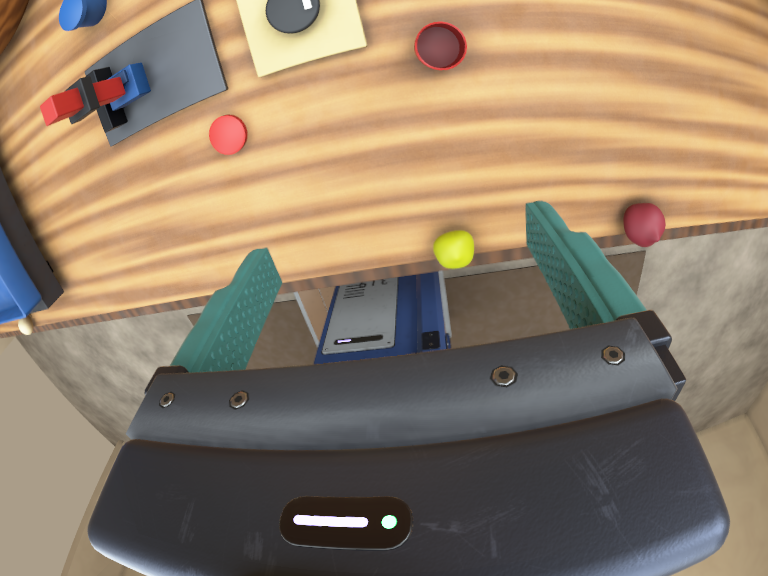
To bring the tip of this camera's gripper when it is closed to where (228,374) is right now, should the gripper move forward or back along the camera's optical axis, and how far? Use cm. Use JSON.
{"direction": "back", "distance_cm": 7.9}

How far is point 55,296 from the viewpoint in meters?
0.54

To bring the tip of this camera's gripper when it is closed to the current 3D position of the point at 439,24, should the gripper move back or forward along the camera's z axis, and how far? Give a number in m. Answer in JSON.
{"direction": "forward", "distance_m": 0.144}

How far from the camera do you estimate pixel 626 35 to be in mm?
291

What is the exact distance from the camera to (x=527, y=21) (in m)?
0.30

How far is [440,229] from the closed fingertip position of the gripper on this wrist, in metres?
0.33

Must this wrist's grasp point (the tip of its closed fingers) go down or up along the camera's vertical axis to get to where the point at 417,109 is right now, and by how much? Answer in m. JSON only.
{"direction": "up", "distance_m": 0.186}

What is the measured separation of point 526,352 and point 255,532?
54mm

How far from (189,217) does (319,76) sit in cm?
27.9

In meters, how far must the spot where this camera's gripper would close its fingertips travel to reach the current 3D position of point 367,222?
0.33

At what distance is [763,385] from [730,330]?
142.9 centimetres

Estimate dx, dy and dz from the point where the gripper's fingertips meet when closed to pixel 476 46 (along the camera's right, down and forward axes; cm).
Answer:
(9.7, -24.8, 17.9)

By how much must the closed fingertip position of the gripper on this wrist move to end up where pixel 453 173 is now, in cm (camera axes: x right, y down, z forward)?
(8.0, -12.1, 27.3)

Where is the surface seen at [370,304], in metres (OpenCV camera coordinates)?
(-0.028, 0.035, 0.762)

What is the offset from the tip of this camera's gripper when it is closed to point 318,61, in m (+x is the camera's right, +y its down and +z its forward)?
(-0.079, -0.237, 0.200)

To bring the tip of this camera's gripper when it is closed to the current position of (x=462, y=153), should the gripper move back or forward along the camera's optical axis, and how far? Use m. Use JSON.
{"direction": "forward", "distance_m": 0.257}

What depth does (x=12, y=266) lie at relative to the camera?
16.64 inches

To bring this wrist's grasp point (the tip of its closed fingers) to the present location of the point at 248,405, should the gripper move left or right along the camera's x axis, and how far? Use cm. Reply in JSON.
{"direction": "left", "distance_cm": 3.1}

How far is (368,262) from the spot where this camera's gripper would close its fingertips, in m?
0.36

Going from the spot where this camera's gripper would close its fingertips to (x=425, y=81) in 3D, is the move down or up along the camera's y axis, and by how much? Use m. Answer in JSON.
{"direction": "up", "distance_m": 0.213}
